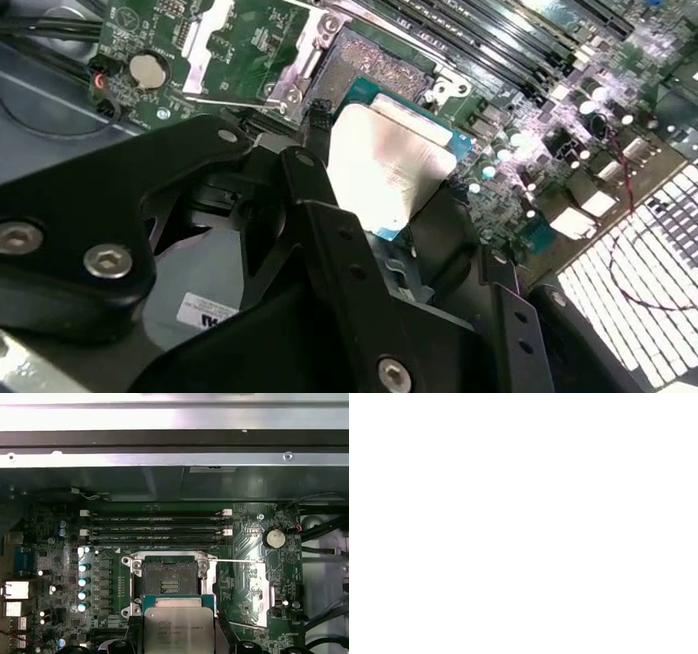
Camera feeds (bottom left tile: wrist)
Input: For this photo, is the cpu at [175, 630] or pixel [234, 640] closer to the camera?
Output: pixel [234, 640]
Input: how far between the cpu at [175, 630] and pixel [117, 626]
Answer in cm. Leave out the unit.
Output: 13.3
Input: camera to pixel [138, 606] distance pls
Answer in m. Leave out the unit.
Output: 0.253
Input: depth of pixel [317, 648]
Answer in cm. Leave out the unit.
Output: 27.5
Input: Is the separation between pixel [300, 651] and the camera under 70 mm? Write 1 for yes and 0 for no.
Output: 0
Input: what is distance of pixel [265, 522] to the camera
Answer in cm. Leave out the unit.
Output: 27.4
